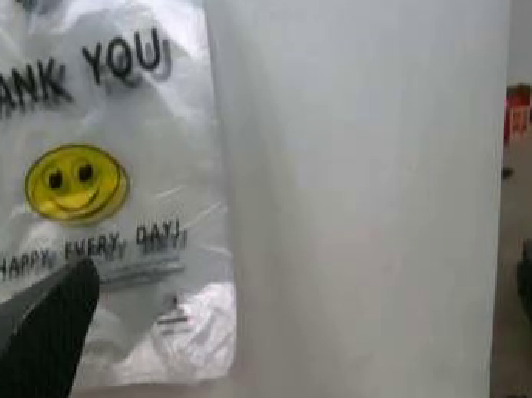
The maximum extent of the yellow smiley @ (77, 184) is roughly 114 millimeters.
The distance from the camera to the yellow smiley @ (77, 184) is 533 millimeters.
